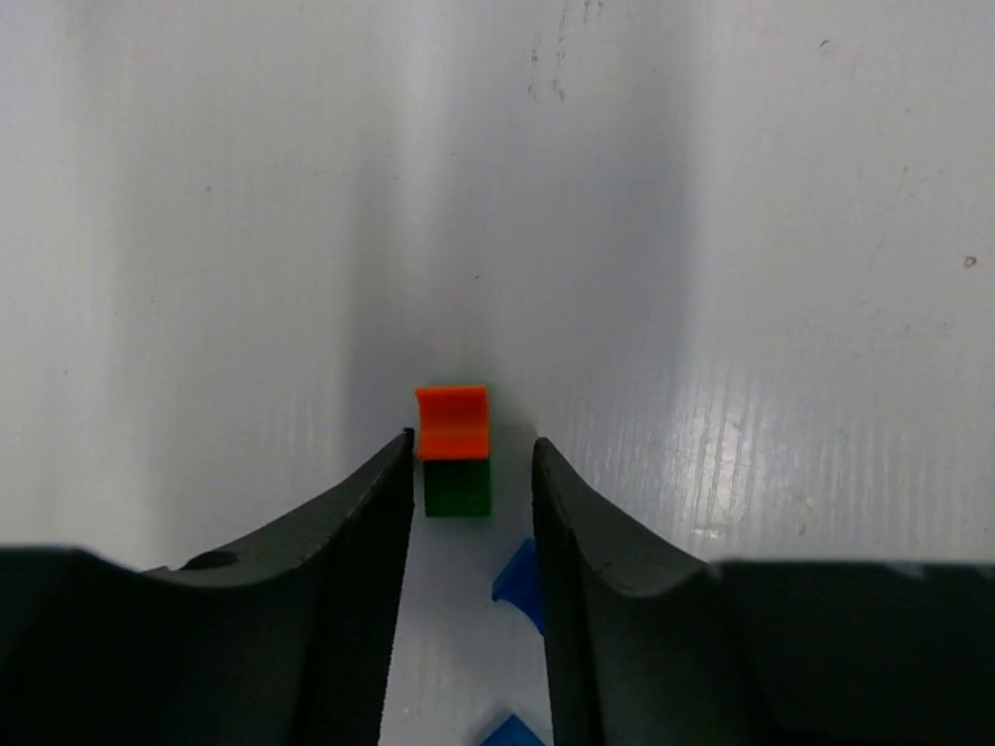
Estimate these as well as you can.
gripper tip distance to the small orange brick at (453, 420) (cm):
1.3
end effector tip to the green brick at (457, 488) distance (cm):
1.0
